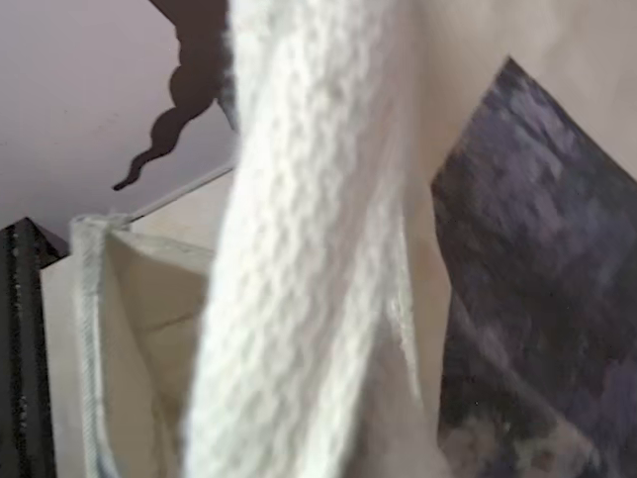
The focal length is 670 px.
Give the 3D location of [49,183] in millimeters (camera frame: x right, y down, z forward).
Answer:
(-230, -49, 616)

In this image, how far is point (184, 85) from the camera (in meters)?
0.598

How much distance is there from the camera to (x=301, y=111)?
6.3cm

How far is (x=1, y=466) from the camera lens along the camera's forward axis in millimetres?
470

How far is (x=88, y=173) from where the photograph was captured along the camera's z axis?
0.623m

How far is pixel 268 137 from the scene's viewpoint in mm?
64

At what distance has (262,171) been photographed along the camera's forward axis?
64mm

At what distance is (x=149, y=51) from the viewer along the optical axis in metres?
0.567

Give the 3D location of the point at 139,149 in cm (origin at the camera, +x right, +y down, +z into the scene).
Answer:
(-15.8, -7.9, 62.4)

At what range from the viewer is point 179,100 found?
1.987ft

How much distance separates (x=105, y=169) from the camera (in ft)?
2.057

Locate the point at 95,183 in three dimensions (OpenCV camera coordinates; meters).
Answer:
(-0.197, -0.051, 0.631)
